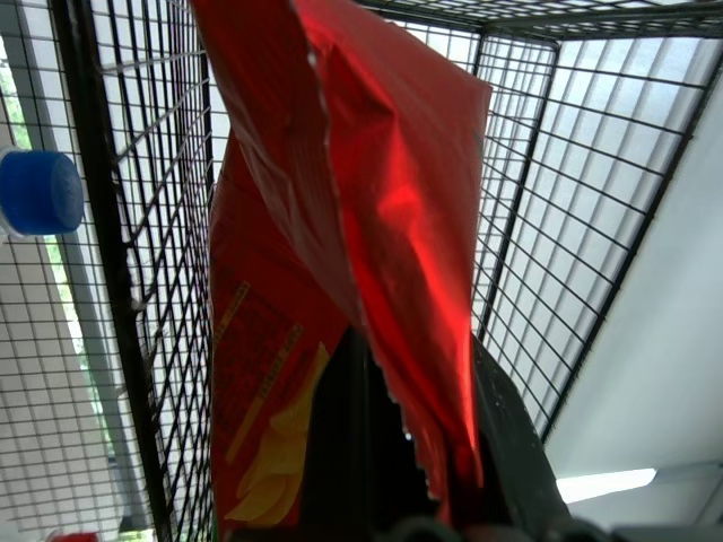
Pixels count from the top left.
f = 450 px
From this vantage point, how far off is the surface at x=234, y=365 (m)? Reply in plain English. The z-distance from the camera to the surface at x=234, y=365 is 0.13 m.
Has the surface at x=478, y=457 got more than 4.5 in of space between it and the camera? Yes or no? No
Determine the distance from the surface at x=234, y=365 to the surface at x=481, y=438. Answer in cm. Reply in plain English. Between the surface at x=234, y=365 and the surface at x=481, y=438, the distance is 8 cm.
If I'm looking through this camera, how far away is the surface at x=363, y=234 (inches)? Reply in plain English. From the lens, the surface at x=363, y=234 is about 3 in away.
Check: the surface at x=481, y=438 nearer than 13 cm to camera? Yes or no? Yes
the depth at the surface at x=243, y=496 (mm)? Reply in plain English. The range from the camera to the surface at x=243, y=496 is 129 mm.
